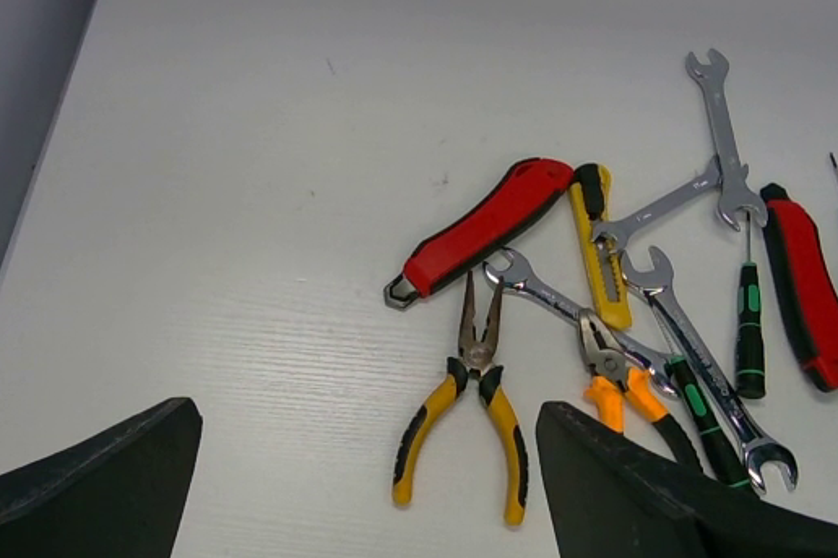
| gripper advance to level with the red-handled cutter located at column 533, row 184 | 278 mm |
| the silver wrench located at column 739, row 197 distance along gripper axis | 286 mm |
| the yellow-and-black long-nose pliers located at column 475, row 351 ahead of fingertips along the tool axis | 171 mm |
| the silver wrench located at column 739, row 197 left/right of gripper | right |
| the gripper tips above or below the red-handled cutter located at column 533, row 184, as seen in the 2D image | below |
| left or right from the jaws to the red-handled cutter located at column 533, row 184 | right |
